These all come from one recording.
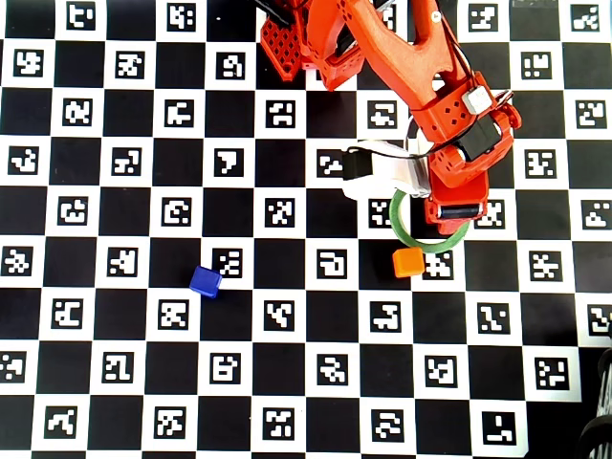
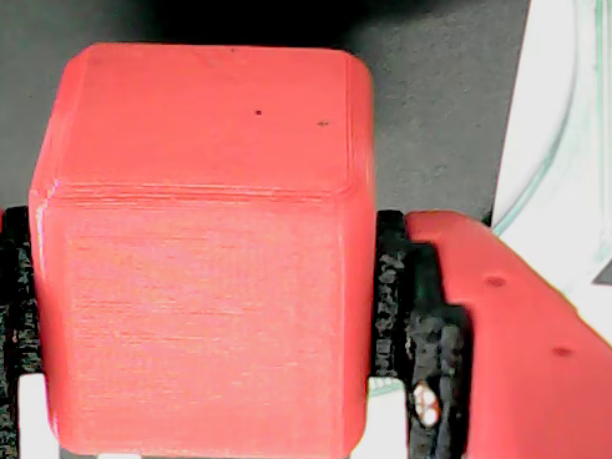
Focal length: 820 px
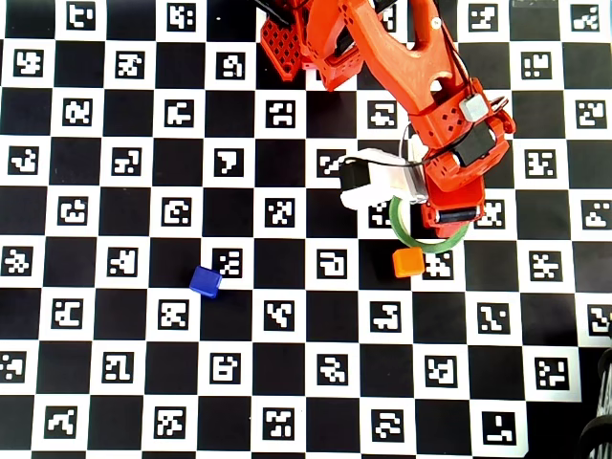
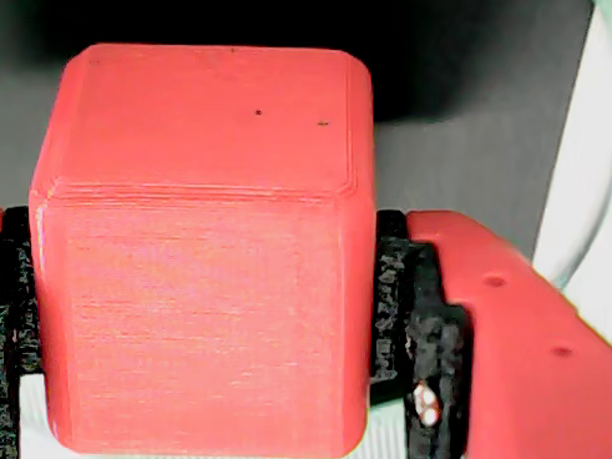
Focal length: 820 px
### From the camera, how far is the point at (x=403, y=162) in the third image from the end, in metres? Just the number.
0.072

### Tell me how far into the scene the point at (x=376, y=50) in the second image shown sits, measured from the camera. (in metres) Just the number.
0.068

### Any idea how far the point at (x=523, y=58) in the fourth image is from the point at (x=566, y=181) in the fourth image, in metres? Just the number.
0.011

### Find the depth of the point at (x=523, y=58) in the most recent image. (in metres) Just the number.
0.061

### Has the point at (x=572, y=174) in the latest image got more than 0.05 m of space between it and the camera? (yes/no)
yes

